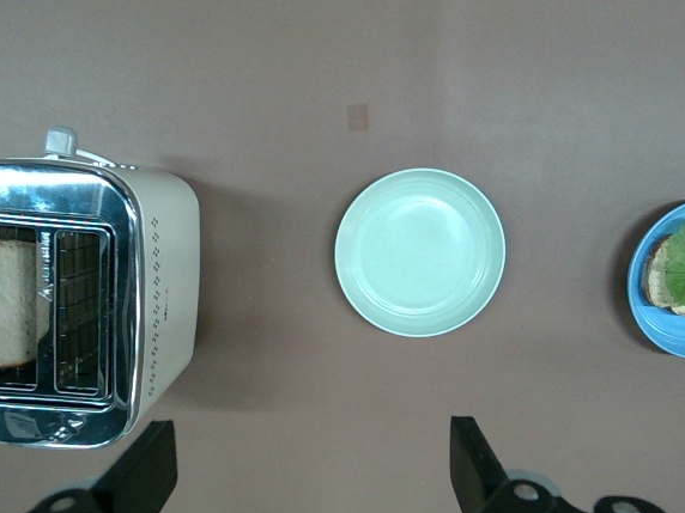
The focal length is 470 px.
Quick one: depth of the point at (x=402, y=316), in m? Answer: 0.56 meters
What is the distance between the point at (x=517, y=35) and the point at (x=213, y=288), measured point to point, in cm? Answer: 46 centimeters
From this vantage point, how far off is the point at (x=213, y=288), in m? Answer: 0.56 meters
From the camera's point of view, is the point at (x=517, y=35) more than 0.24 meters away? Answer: Yes
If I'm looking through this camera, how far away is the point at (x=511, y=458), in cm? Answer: 60 centimeters
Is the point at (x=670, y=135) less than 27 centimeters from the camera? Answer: No
